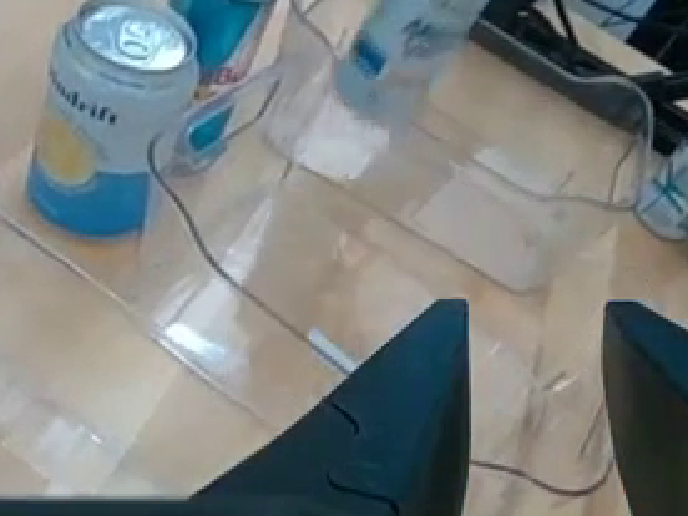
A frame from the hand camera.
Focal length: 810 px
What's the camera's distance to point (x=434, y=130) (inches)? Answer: 24.9 inches
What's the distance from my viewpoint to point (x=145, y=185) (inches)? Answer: 17.1 inches
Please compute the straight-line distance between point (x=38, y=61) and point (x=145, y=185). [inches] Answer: 6.0 inches
